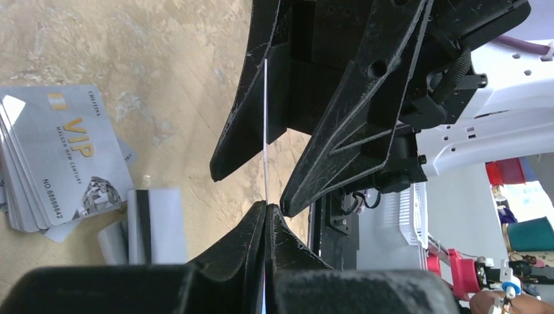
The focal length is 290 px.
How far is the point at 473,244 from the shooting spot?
2121mm

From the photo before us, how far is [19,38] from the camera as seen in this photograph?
200 millimetres

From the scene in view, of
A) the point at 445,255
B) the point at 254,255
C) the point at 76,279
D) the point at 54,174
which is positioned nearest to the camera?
the point at 76,279

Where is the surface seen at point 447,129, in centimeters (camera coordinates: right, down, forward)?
(23.7, -3.8, 39.5)

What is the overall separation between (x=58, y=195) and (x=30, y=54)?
0.348 ft

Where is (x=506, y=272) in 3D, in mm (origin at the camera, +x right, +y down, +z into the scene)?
(728, 367, 888)

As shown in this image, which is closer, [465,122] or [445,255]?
[465,122]

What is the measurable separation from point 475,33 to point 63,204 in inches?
11.63

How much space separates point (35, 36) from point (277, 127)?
18.5 centimetres

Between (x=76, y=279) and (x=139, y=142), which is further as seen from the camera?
(x=139, y=142)

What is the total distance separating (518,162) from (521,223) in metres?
0.48

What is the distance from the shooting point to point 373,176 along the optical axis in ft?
1.47

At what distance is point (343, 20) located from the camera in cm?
15.7

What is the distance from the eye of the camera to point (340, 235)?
18.67 inches

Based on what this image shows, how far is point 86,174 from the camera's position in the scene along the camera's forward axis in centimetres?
18.9

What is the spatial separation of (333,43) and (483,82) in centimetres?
16.7

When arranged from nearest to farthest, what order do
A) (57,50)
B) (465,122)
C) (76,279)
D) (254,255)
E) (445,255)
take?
(76,279) → (254,255) → (57,50) → (465,122) → (445,255)

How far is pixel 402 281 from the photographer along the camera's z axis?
32 mm

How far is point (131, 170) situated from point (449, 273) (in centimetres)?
107.5

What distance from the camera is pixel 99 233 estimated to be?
0.21 m

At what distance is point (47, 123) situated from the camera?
179mm

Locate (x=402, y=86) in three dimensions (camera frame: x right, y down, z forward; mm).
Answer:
(65, -37, 148)

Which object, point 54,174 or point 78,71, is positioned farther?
point 78,71
